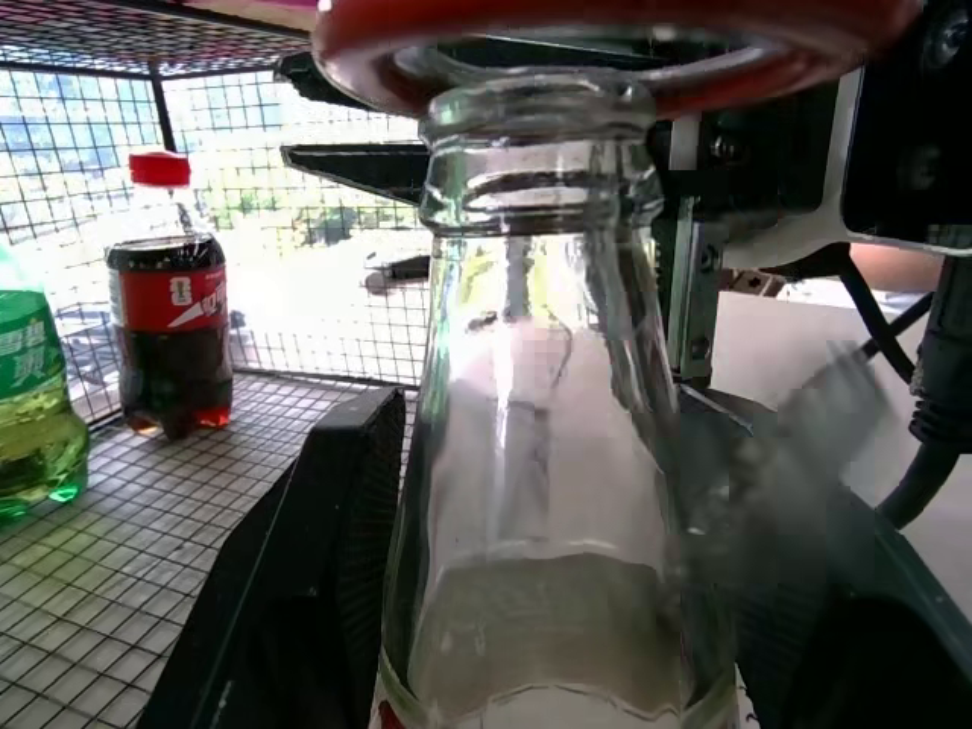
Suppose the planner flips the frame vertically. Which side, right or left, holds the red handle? right
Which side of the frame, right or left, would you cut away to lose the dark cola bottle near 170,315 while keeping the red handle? left
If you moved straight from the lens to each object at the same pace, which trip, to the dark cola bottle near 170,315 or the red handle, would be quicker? the red handle
